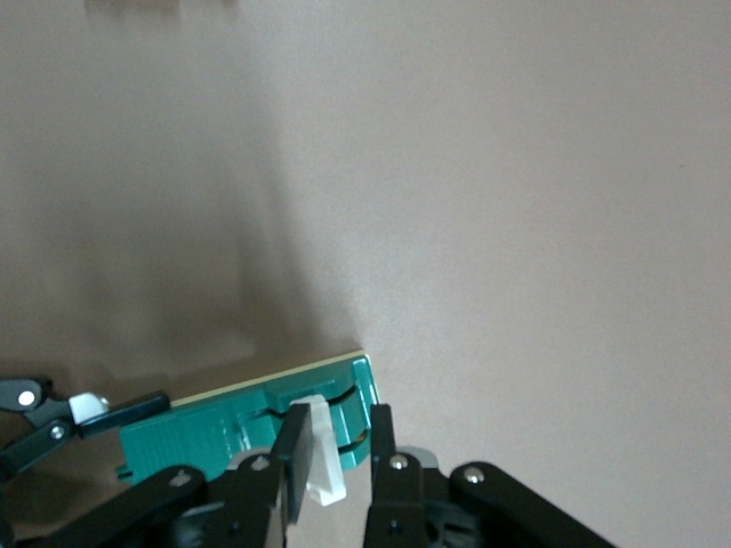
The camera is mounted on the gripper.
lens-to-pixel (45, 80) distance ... 8.7 inches
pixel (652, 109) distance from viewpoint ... 10.6 inches
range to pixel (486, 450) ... 9.9 inches
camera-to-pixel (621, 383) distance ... 10.4 inches
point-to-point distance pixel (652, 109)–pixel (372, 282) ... 8.1 inches
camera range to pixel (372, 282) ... 9.6 inches
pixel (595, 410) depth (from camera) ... 10.3 inches
